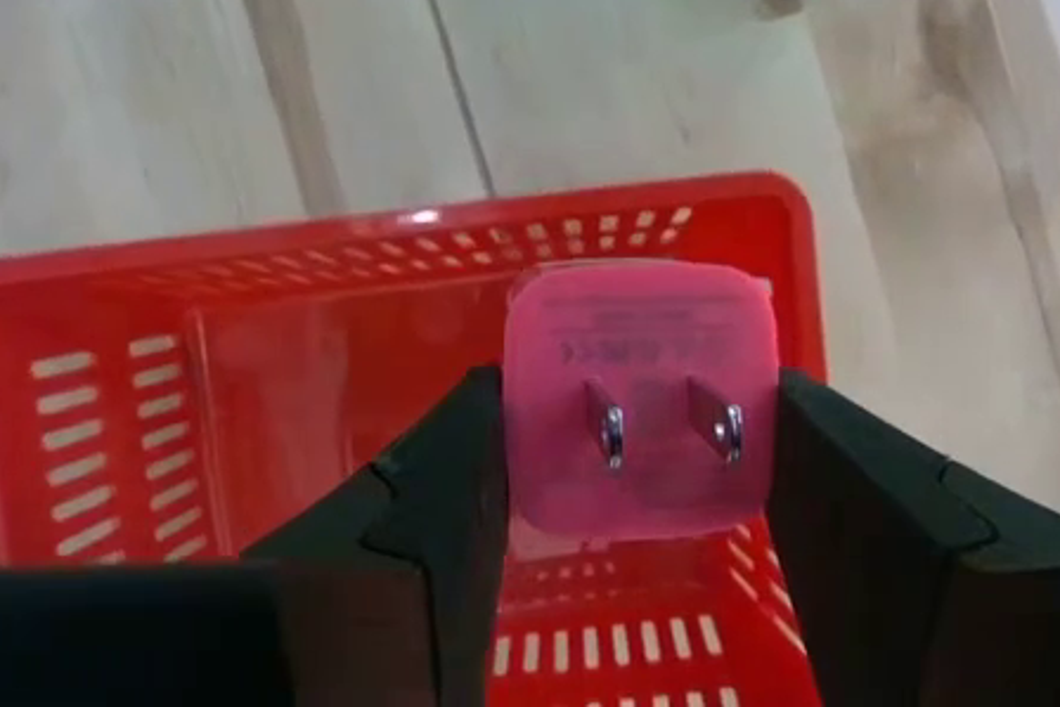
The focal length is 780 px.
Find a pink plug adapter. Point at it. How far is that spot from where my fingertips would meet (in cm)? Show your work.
Where the fingertips would meet: at (650, 406), depth ≈ 10.9 cm
Pink plug adapter: at (640, 419), depth ≈ 9.5 cm
Ahead = object depth - fingertip depth = 9.5 - 10.9 = -1.4 cm
Right of the fingertips ≈ -0.3 cm
Down from the fingertips ≈ -0.1 cm
Total distance = √(ahead² + right² + down²) = √((-1.4)² + (-0.3)² + (-0.1)²) = 1.4 cm
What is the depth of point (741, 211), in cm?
14.0
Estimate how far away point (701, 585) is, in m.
0.198
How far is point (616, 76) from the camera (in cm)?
19.0
